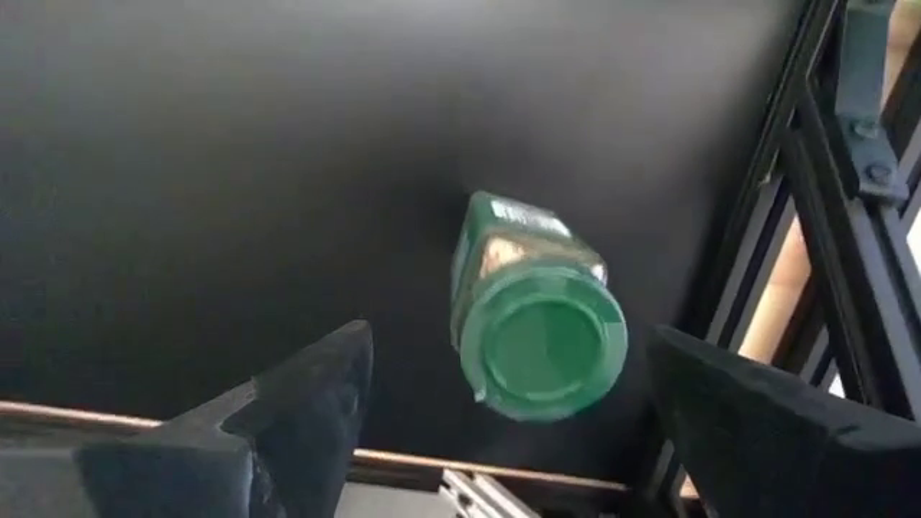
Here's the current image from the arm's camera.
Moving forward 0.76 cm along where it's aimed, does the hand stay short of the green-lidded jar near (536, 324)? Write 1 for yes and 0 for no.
1

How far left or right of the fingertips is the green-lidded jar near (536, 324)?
right: 0.8 cm

